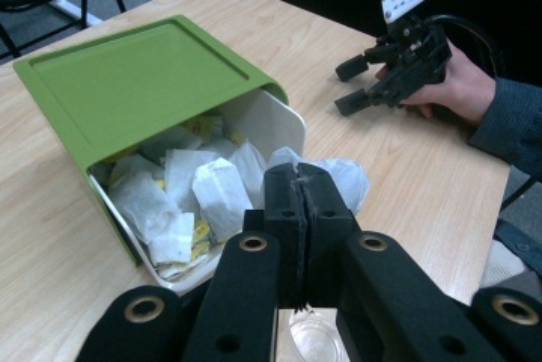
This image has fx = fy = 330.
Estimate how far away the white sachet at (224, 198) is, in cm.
25.8
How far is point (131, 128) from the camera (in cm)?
19.6
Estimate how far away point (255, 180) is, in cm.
26.3
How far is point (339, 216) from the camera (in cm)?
8.2
